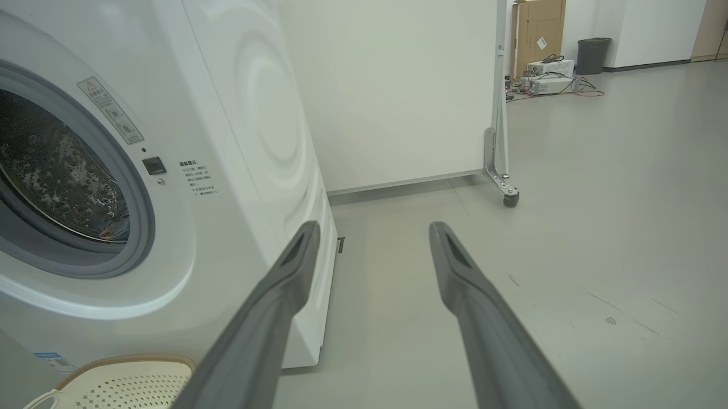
Checking: how far is point (190, 140) from my camera right now? Use a full sentence.
From where the picture was taken, point (190, 140) is about 32.5cm away.
Checking: how far is point (595, 142) from my camera right now? Use a full sentence.
From where the picture was taken, point (595, 142) is about 135.2cm away.
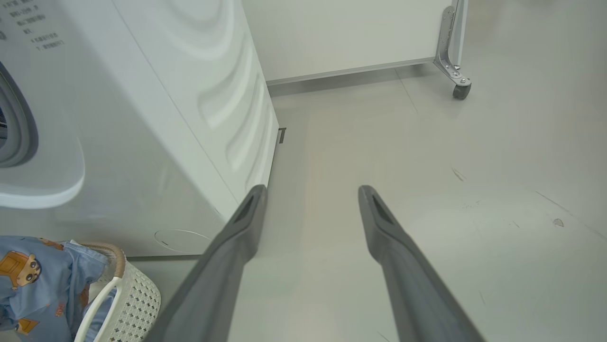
Checking: how far is point (309, 222) from my camera right now? Use a full sentence.
From where the picture was taken, point (309, 222) is about 56.2cm away.
Checking: how far is point (90, 237) from my camera right now? Use a full sentence.
From where the picture was taken, point (90, 237) is about 46.8cm away.
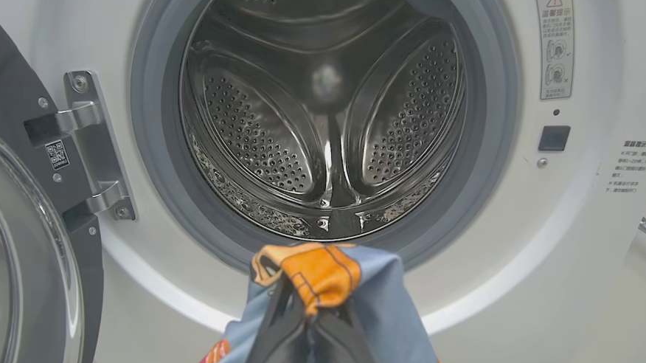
Checking: how far is point (113, 116) from my camera right now? Use a full sentence.
From where the picture was taken, point (113, 116) is about 31.5cm away.
Checking: how far is point (574, 272) from my camera right now? Use a full sentence.
From where the picture was taken, point (574, 272) is about 35.3cm away.
